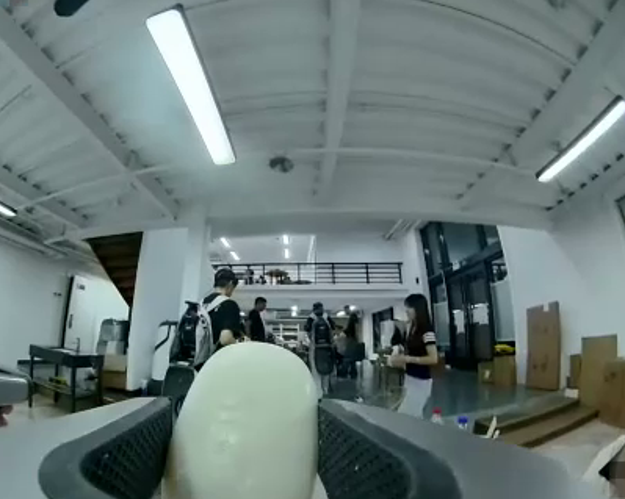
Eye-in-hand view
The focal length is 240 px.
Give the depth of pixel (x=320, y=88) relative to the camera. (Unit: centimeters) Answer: 163.9 cm
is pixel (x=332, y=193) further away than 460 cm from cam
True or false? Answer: false
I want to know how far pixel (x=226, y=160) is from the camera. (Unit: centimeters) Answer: 177.2 cm
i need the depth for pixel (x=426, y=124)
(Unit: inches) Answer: 78.7 in
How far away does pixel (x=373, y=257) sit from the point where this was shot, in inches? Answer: 263.5 in
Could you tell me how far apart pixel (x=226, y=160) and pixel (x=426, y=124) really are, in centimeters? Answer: 171.9 cm
